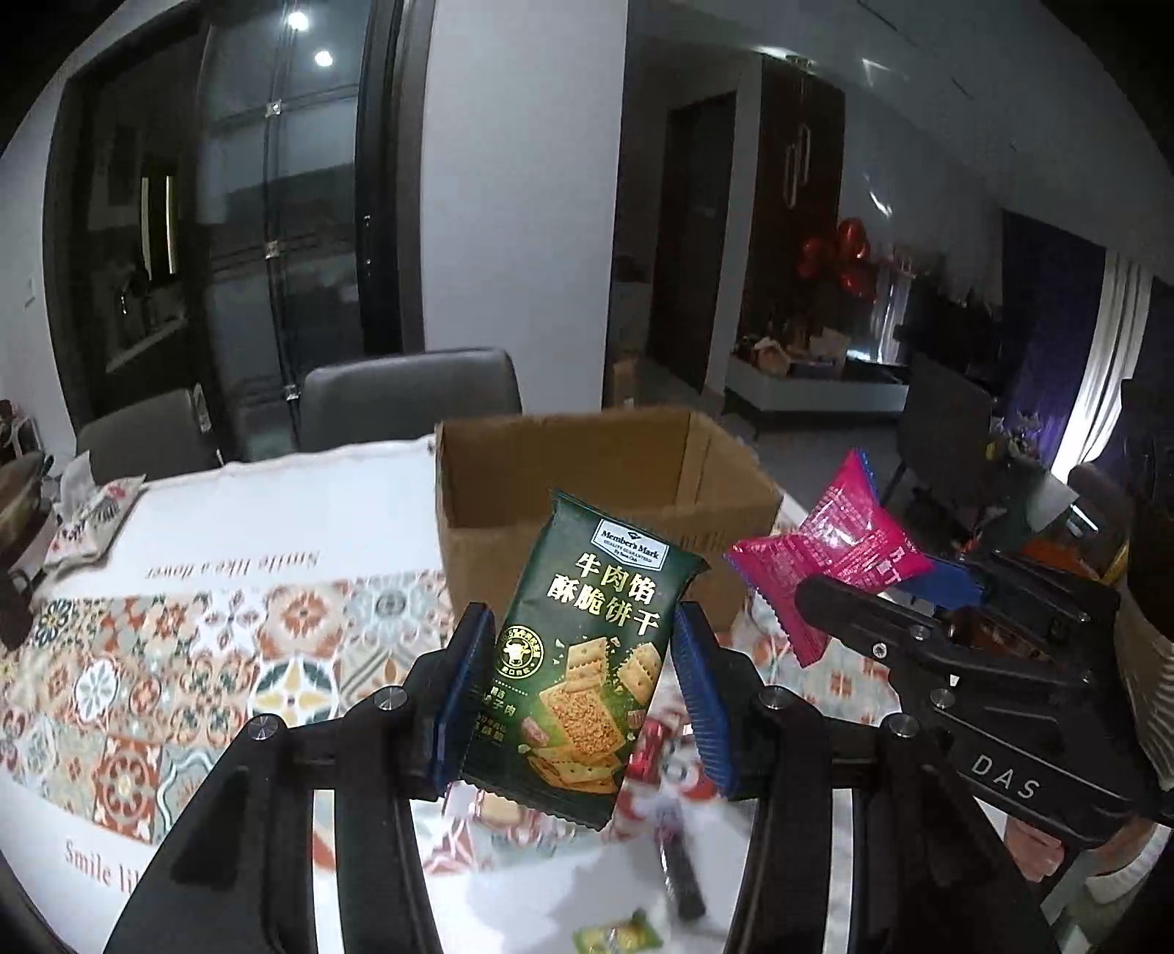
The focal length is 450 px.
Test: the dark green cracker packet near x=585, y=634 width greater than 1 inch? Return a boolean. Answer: true
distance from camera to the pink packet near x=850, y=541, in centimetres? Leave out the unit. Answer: 13.8
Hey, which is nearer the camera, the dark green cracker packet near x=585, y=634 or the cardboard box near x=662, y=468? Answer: dark green cracker packet
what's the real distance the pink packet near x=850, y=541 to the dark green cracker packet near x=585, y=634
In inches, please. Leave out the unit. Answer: 3.9
